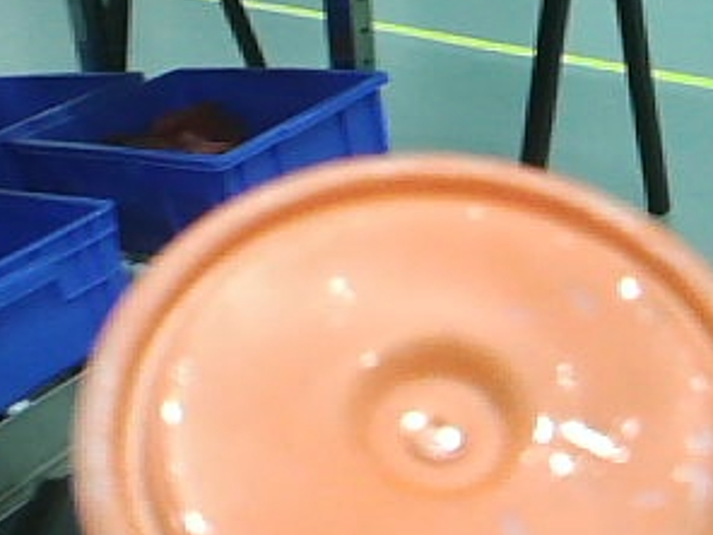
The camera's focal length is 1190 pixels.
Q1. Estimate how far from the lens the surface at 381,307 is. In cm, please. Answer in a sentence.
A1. From the viewpoint of this photo, the surface at 381,307 is 9.3 centimetres away.

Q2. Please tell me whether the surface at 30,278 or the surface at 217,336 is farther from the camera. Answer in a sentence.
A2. Of the two, the surface at 30,278 and the surface at 217,336, the farther is the surface at 30,278.

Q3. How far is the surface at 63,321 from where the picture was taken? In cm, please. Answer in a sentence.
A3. The distance from the camera to the surface at 63,321 is 111.5 centimetres.

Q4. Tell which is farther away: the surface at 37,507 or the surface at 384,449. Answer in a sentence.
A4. Comparing how far the surface at 37,507 and the surface at 384,449 are from the camera, the farther is the surface at 37,507.

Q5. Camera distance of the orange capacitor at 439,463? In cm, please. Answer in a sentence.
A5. Looking through the camera, the orange capacitor at 439,463 is about 8.7 centimetres away.

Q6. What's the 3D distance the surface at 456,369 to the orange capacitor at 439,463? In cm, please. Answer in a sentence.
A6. The direct distance between the surface at 456,369 and the orange capacitor at 439,463 works out to 0.8 centimetres.

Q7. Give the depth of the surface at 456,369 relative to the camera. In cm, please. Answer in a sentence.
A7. In camera coordinates, the surface at 456,369 has a depth of 9.1 centimetres.

